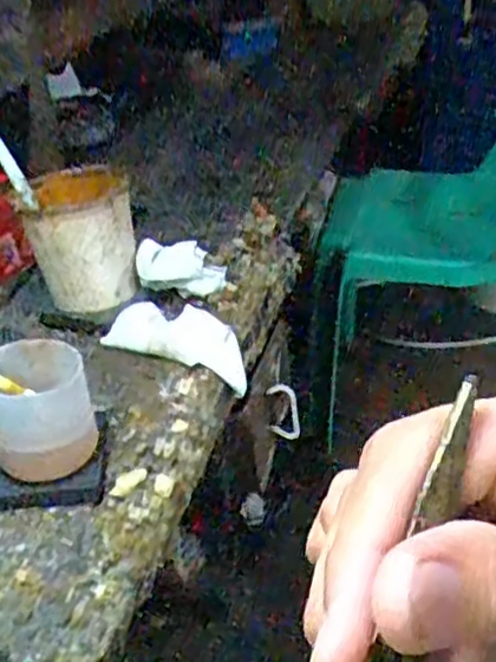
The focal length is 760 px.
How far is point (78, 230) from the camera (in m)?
0.614
